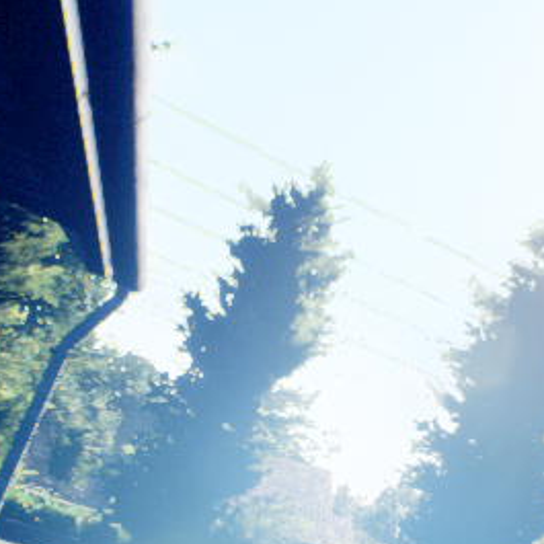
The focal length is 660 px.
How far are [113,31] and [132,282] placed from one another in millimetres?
3099

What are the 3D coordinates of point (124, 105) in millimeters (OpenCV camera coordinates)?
(-611, -685, 3379)

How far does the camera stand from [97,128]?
370cm

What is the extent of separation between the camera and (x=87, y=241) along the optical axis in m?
5.29

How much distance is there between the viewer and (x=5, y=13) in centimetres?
363

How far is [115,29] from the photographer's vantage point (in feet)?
9.51

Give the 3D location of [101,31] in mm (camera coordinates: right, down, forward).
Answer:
(-597, -854, 2950)

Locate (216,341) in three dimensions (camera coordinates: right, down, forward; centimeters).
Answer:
(-96, 142, 1282)

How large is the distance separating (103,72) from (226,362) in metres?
9.09

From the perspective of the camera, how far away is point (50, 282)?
40.9ft

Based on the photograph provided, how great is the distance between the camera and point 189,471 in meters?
11.2

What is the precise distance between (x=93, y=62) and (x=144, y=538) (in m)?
9.04

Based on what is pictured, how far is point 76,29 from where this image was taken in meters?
3.16

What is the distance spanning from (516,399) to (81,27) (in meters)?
11.7

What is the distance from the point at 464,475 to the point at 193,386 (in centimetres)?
589

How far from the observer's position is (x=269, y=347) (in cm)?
1194

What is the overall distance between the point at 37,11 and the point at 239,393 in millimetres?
9629

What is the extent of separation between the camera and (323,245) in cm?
1284
